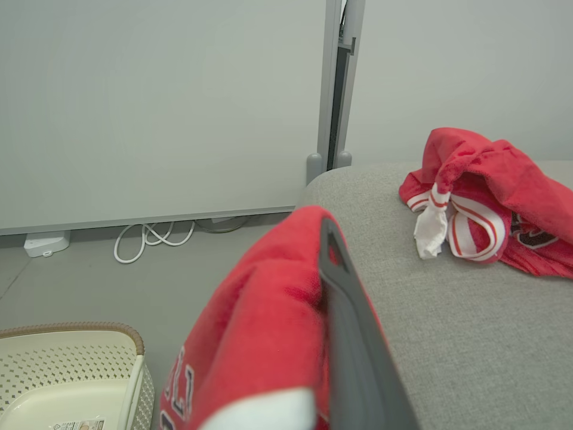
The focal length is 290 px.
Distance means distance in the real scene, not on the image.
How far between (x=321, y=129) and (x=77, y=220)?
25.64 inches

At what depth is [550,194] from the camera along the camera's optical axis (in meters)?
0.22

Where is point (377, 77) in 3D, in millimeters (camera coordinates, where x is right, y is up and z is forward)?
(203, 309, 630)

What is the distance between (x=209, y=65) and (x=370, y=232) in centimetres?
47.6

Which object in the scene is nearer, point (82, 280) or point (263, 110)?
point (263, 110)

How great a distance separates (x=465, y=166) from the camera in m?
0.22

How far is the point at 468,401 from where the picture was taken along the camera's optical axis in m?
0.18

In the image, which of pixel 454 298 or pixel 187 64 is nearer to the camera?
pixel 454 298

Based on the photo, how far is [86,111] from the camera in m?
0.62

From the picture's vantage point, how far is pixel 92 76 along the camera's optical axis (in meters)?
0.58

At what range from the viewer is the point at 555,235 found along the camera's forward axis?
22.9 cm

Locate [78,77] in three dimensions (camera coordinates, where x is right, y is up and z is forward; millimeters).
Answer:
(-394, 260, 578)

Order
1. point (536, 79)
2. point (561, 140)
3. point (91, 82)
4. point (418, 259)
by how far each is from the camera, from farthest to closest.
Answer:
point (561, 140)
point (536, 79)
point (91, 82)
point (418, 259)

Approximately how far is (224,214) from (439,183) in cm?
66.0

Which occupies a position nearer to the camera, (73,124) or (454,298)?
(454,298)

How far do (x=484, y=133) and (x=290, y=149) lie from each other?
53.6 cm

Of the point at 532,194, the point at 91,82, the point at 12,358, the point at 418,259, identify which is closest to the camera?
the point at 532,194

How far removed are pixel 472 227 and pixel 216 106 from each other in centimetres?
55.8

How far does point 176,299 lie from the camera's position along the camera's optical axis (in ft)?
2.27

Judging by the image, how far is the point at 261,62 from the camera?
592 millimetres

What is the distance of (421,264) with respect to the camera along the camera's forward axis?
0.28 metres

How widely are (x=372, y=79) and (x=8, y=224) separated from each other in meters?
0.94

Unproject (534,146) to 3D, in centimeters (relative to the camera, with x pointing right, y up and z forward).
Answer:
(73.5, 20.4, 77.6)
